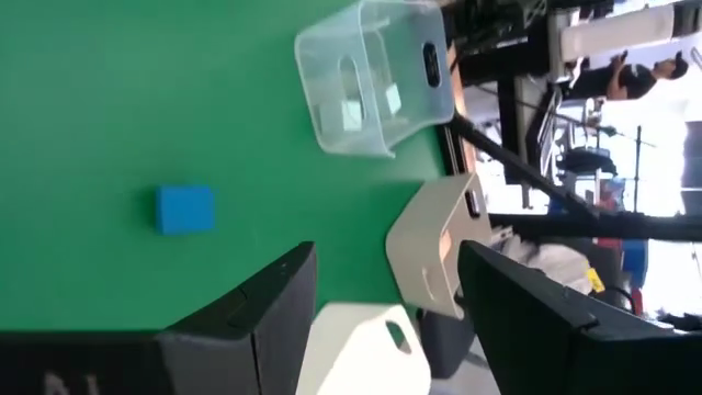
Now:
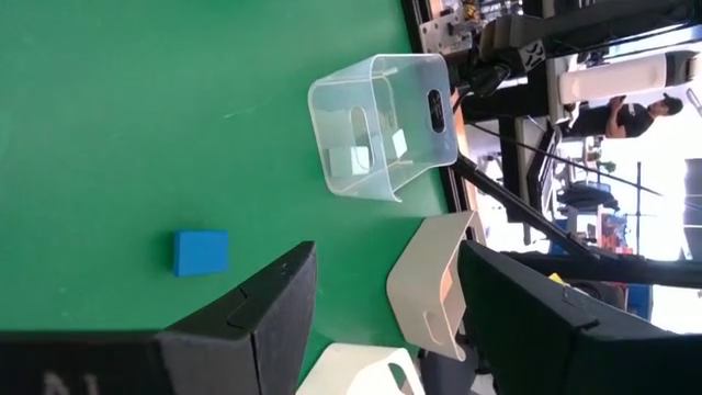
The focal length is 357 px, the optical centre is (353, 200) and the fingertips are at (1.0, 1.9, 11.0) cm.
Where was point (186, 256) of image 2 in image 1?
[170, 214]
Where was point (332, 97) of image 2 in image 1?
[320, 49]
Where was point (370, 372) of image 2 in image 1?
[367, 328]
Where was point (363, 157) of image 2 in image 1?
[355, 112]
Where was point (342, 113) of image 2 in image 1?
[331, 67]
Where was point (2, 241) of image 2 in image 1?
out of view
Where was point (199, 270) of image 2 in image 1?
[185, 228]
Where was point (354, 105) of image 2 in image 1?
[344, 58]
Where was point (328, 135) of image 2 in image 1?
[317, 90]
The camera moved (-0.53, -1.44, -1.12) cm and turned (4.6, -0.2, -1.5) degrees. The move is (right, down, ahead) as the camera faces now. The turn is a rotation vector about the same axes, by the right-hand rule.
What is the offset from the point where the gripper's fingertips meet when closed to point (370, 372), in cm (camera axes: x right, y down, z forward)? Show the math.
In image 1: (367, 328)
Lens distortion: small
With the camera's turn undone = (367, 328) rotated by (-4.6, 0.2, 1.5) degrees = (365, 362)
Disparity in y = 362 - 372 = -10 px
Pixels from centre = 362 - 200 = 162 px
Depth = (focal length * move down - pixels from centre * move ahead) / disparity = (357 * (-1.44) - 162 * (-1.12)) / (-10) = (-514.08 - (-181.44)) / (-10) = -332.64 / (-10) = 33.3 cm
Right of the camera ~ 1.5 cm
Down from the camera ~ 16.2 cm
From the fingertips = (right, down, depth) - fingertips = (1.5, 16.2, 33.3) - (1.0, 1.9, 11.0) = (0.5, 14.3, 22.3) cm
Between the fingers? no
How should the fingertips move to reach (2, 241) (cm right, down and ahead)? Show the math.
In image 1: out of view, so can't triangulate
Depth ~ 17.4 cm
Right of the camera ~ -17.4 cm
Down from the camera ~ 2.0 cm
From the fingertips = (right, down, depth) - fingertips = (-17.4, 2.0, 17.4) - (1.0, 1.9, 11.0) = (-18.4, 0.1, 6.4) cm
Between the fingers? no
